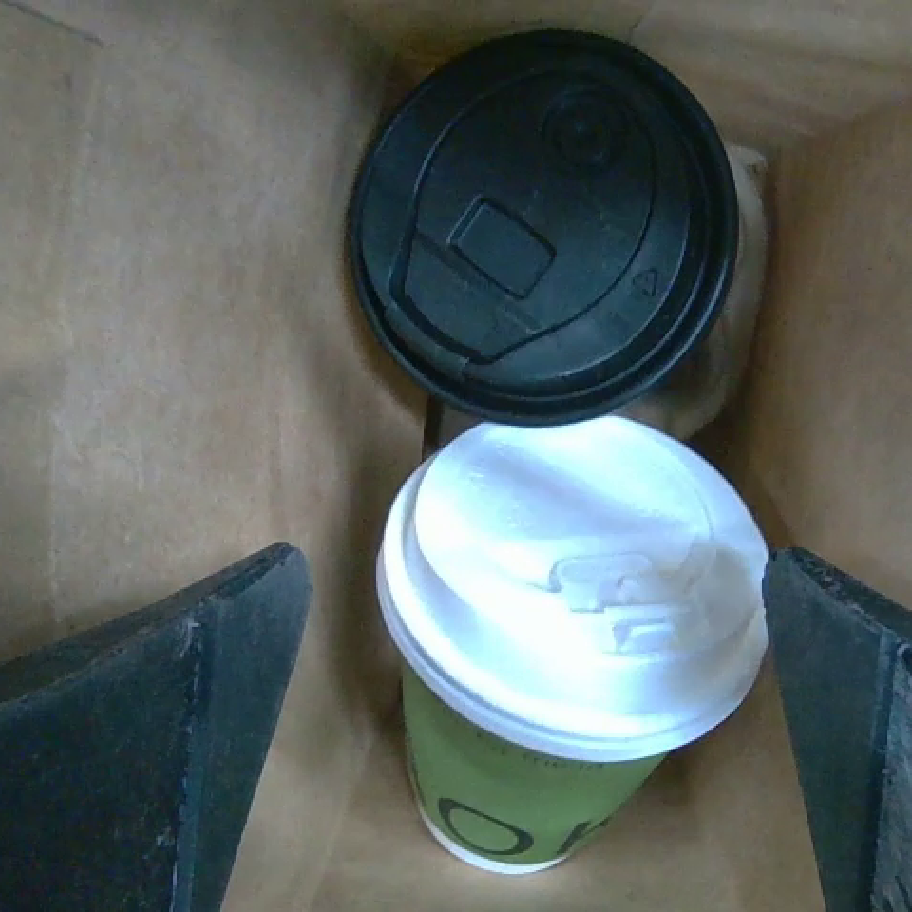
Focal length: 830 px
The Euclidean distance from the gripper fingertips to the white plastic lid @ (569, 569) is 1.5 centimeters.
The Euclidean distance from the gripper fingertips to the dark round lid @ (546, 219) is 7.1 centimeters.
